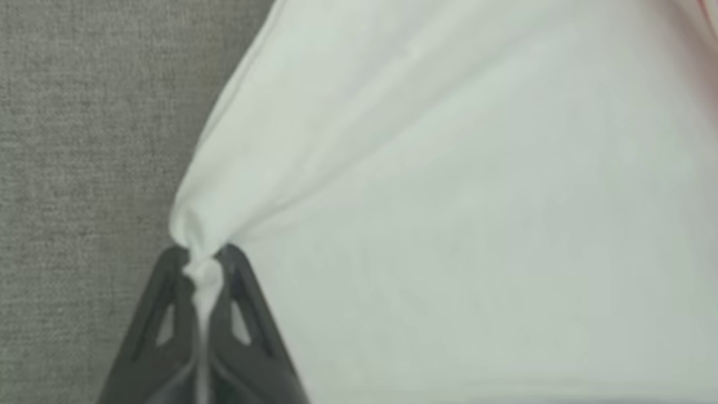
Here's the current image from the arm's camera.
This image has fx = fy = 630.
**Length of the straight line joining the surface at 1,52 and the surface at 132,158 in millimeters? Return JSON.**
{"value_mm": 44}

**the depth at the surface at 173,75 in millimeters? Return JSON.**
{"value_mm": 155}

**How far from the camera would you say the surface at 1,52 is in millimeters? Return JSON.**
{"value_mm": 142}

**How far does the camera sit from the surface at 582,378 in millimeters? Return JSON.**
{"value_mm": 159}

